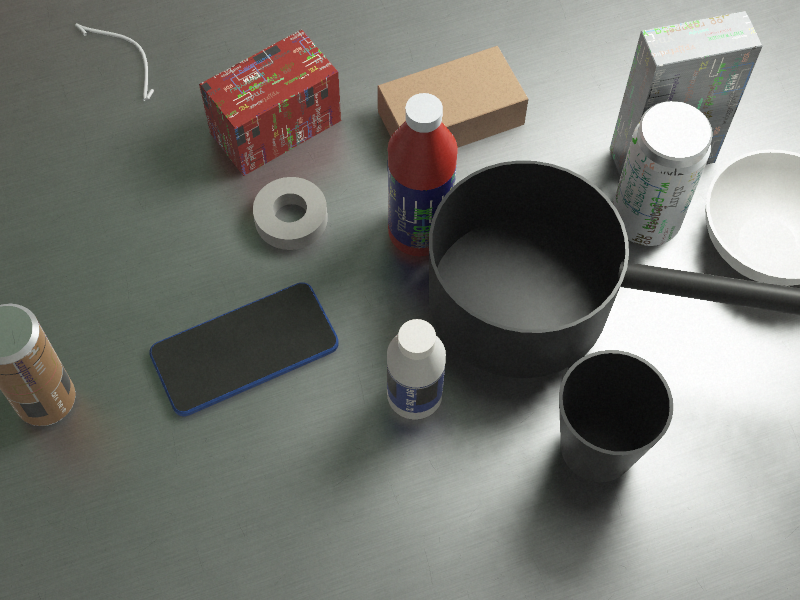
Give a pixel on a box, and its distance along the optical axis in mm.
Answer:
(689, 75), 1060 mm

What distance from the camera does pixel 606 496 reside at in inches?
41.07

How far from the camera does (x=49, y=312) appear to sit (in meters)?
1.12

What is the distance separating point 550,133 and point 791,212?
0.24 m

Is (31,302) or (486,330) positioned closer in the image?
(486,330)

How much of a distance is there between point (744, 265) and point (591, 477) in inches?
9.22

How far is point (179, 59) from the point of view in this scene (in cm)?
125.9

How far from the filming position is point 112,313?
44.18 inches

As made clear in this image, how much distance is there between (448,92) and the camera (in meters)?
1.19

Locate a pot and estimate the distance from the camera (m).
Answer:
(547, 270), 1.141 m

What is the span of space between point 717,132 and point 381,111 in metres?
0.32

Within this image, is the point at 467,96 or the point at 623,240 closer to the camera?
the point at 623,240

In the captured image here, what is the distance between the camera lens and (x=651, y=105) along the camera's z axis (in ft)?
3.57

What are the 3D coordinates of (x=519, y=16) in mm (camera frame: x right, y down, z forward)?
(125, -295, 1288)

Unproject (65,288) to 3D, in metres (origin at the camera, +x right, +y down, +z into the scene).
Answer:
(-0.307, -0.011, 1.134)

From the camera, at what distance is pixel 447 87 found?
1.19m

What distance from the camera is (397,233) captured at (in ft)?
3.71

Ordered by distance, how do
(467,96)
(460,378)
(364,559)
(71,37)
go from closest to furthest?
(364,559), (460,378), (467,96), (71,37)

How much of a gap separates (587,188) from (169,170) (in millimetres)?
404
